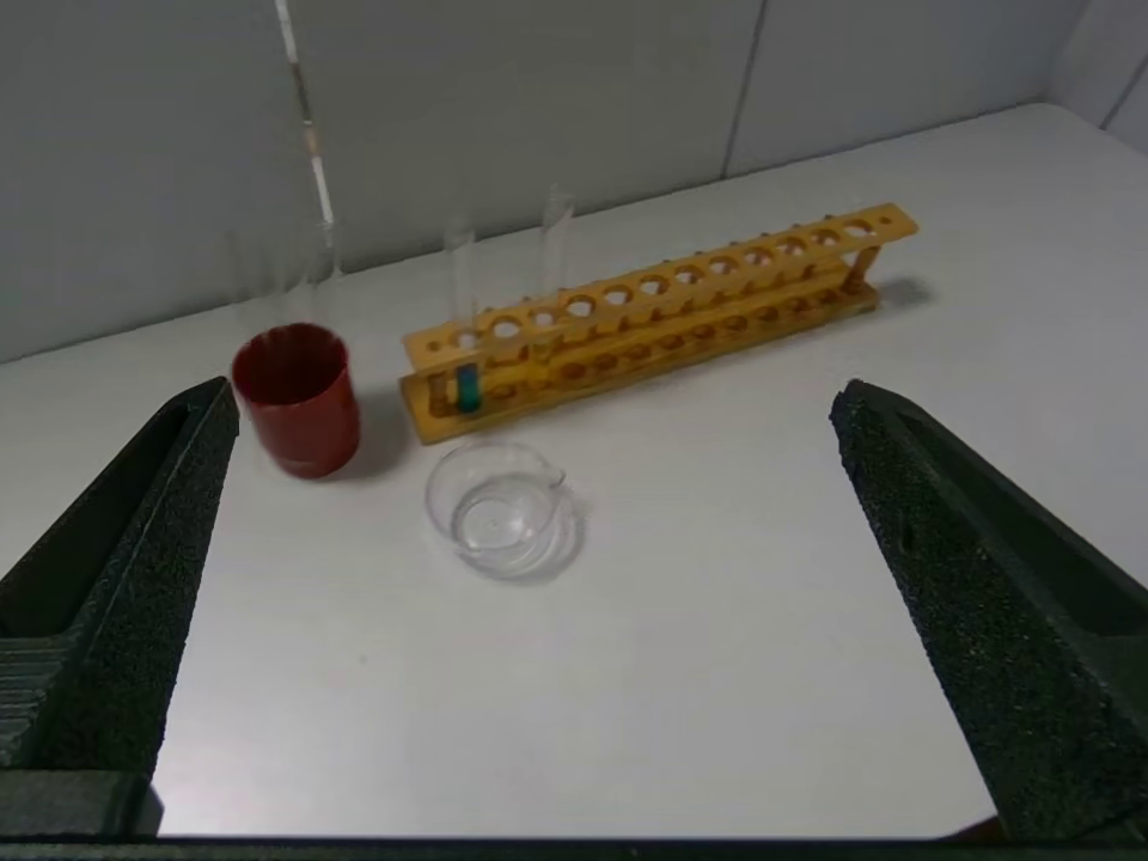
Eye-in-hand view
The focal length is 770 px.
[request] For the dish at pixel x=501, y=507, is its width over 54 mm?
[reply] Yes.
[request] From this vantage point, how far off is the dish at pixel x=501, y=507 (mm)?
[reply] ~544 mm.
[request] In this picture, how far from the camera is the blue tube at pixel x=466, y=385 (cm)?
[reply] ~57.5 cm.
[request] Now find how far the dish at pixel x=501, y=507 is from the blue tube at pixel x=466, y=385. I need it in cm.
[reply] ~9.6 cm.
